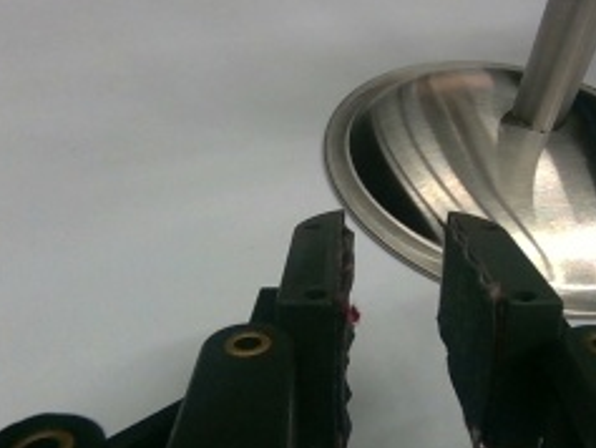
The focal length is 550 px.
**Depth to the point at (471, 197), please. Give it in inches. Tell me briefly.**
The distance between the lens and the point at (471, 197) is 7 inches.

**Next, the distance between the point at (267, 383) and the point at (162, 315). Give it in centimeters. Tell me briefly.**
The point at (162, 315) lies at a distance from the point at (267, 383) of about 9 centimeters.

